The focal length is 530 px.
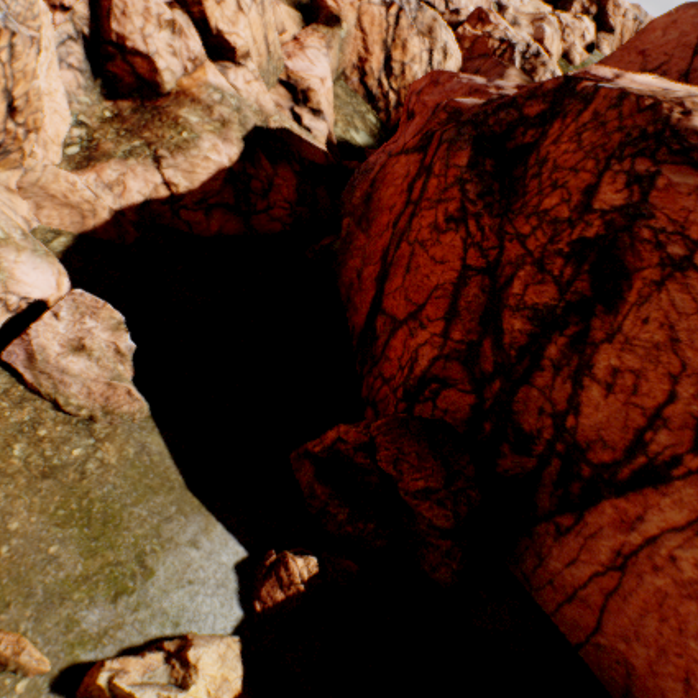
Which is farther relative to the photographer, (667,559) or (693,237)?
(667,559)

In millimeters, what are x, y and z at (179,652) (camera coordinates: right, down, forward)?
(-2699, 4895, 9638)

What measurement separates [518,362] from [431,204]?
213 inches

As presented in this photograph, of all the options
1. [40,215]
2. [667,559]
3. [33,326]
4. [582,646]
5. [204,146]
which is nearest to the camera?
[667,559]

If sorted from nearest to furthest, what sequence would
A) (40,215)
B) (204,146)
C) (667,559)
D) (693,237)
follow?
(693,237) → (667,559) → (40,215) → (204,146)

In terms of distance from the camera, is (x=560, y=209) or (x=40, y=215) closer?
(x=560, y=209)

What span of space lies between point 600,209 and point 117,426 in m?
12.3

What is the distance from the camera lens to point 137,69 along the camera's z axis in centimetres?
1988

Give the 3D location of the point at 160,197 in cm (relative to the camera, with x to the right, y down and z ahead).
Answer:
(-676, -561, 1926)

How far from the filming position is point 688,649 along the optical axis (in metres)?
10.9

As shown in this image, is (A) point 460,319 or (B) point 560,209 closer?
(B) point 560,209

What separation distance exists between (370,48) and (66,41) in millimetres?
20884

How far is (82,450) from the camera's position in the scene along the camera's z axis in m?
12.3

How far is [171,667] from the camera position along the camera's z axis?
376 inches

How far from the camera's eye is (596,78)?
1399 centimetres

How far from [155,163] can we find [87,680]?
15706 millimetres

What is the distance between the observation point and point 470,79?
61.7ft

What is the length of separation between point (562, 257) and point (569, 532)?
21.7 ft

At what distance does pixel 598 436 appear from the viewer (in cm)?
1248

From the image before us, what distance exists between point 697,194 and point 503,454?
760 centimetres

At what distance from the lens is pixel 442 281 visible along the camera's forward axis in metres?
14.2

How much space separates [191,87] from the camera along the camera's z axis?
20562mm

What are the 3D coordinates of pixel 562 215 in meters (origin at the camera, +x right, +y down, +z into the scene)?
(5.21, -3.25, 12.01)
